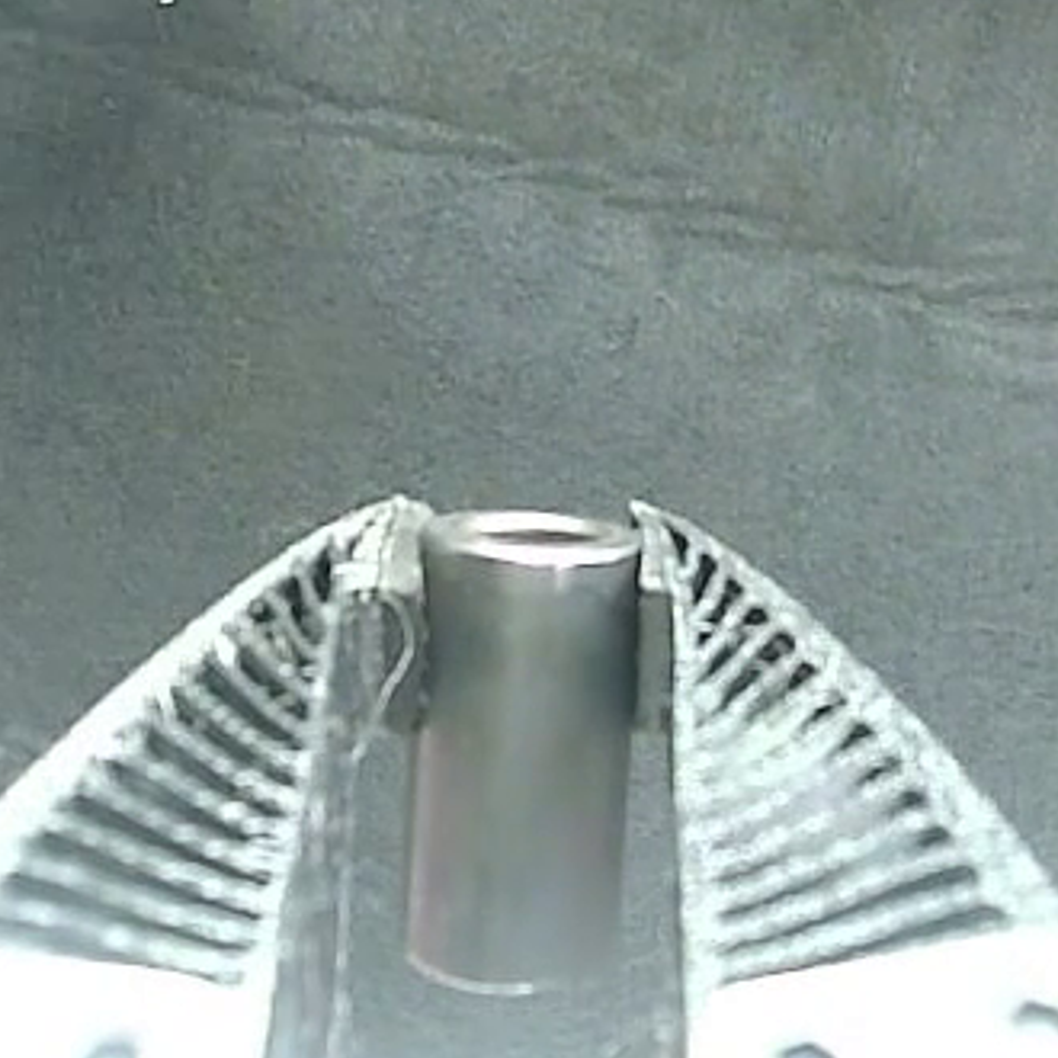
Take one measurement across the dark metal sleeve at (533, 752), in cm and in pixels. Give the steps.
Actual size: about 2.0 cm
Opposite edges: (416, 748), (628, 756)
Apparent size = sqrt((628 - 416)^2 + (756 - 748)^2) = 212 px
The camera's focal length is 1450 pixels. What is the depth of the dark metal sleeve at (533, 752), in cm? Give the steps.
Distance = focal length * actual size / apparent size = 1450 * 2.0 / 212 = 13.7 cm
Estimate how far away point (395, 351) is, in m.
0.332
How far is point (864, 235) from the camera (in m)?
0.357
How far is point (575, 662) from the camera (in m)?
0.131
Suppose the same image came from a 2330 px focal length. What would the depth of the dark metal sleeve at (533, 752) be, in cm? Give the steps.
Distance = focal length * actual size / apparent size = 2330 * 2.0 / 212 = 22.0 cm
